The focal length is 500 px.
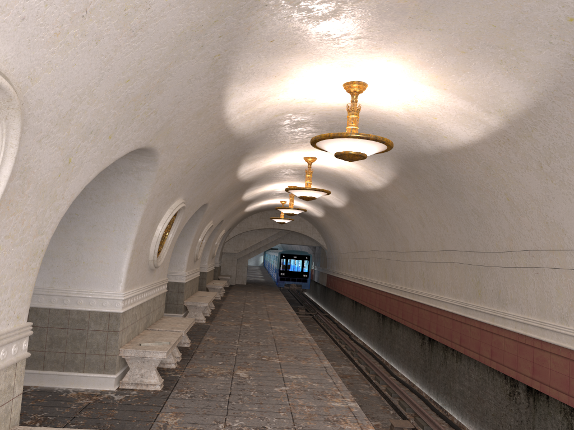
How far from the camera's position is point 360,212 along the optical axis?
579 inches

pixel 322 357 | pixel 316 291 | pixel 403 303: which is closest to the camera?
pixel 322 357

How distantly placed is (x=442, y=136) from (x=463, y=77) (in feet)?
5.77

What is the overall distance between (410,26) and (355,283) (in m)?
15.0

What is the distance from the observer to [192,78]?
14.2 feet

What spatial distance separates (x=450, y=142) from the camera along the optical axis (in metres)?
6.95

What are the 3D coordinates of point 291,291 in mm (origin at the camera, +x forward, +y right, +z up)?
(38298, 324, -5895)

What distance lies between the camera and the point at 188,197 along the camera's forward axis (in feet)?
28.2

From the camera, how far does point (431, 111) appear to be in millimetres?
6397

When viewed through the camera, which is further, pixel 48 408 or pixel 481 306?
pixel 481 306

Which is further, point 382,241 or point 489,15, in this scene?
point 382,241

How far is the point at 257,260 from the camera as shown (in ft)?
206

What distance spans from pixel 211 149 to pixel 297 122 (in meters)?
1.52

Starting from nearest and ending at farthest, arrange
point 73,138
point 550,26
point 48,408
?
1. point 73,138
2. point 550,26
3. point 48,408

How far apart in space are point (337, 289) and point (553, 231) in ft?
54.9

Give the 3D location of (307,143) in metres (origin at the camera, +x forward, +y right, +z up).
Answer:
(9.43, 0.39, 1.37)

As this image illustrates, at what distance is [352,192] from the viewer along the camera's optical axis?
44.1 ft

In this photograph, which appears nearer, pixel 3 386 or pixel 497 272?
pixel 3 386

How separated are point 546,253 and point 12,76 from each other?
20.8ft

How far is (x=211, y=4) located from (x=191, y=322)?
22.2 feet

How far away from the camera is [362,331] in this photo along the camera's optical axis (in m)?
17.5

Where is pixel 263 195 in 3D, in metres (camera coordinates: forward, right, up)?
(17.51, -0.84, 0.68)

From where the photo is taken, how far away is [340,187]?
13611mm
